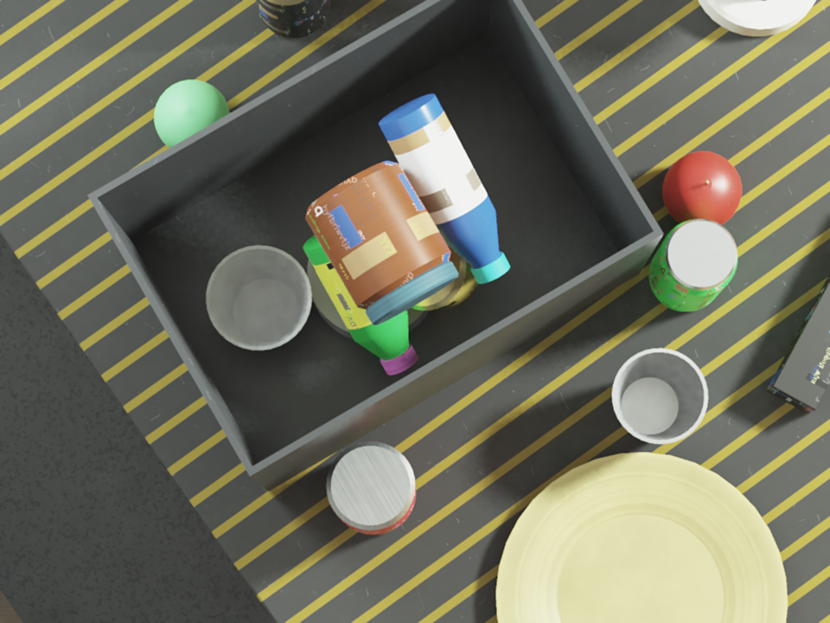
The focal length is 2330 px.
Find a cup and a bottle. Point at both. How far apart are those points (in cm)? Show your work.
Cup: at (660, 395), depth ≈ 204.9 cm
Bottle: at (446, 183), depth ≈ 188.1 cm
Difference across the image ≈ 26.0 cm
Depth difference = 204.9 − 188.1 = 16.8 cm
Total distance = √(difference across the image² + depth difference²) = √(26.0² + 16.8²) = 31.0 cm
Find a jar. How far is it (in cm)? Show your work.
Pixel: (381, 241)
Edges: (345, 180), (418, 303)
Size in the image = √((418 − 345)² + (303 − 180)²) = 143 px
Real size ≈ 11.3 cm
Distance from the camera = focal length × real size / size in the image = 2330 × 11.3 / 143 = 184.1 cm
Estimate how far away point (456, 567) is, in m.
2.034
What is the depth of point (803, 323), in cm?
205.1
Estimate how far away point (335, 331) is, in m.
2.059
